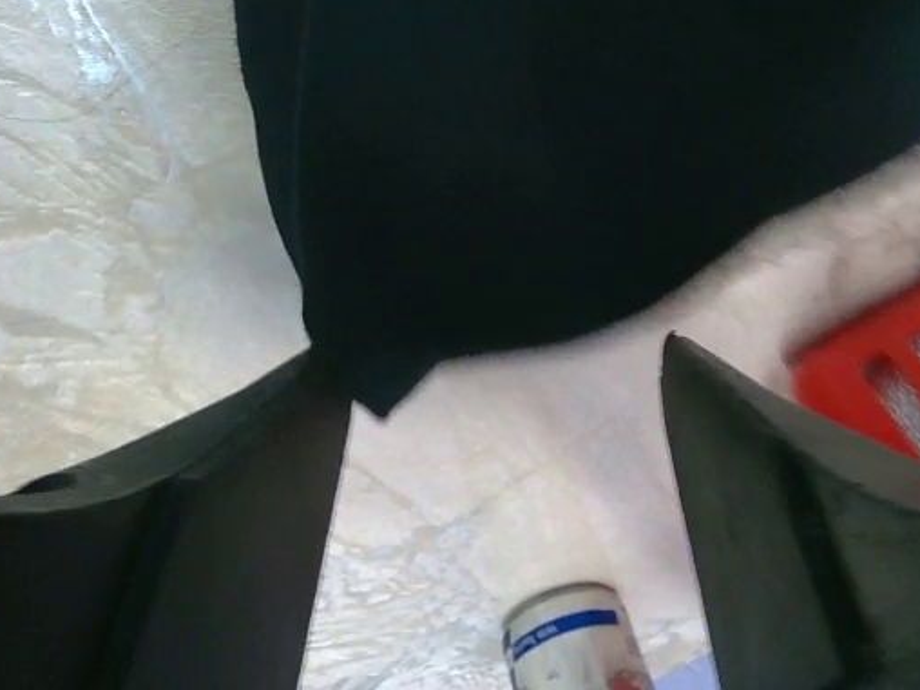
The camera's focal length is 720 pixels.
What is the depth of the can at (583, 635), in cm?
28.4
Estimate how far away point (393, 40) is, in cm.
12.6
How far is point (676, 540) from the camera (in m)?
0.282
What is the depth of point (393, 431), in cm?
19.7
